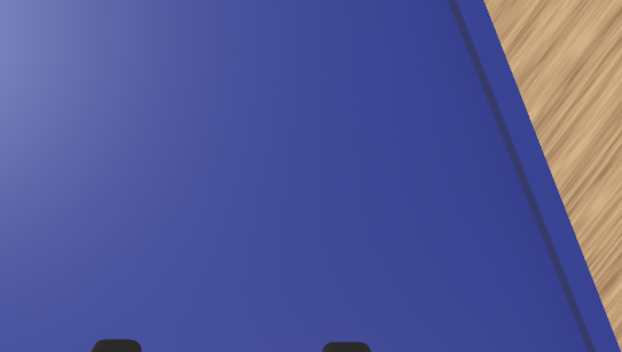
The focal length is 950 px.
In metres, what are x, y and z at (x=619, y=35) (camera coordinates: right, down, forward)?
(0.079, -0.036, 0.254)

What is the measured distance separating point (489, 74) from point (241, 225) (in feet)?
0.242

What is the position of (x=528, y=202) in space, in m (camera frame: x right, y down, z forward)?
(0.057, 0.007, 0.257)

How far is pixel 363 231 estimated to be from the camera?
25.5 centimetres

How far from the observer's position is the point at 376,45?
0.806 ft

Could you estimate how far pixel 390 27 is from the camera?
245 millimetres

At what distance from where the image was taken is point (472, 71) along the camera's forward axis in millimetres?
249

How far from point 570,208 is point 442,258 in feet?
0.121

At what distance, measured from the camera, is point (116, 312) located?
0.830 ft

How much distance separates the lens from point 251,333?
25.8cm

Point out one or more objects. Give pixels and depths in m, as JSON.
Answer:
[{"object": "tray", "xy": [128, 179], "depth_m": 0.246}]

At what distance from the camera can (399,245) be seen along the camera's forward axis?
25.7 centimetres

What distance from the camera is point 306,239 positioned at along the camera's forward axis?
254 mm
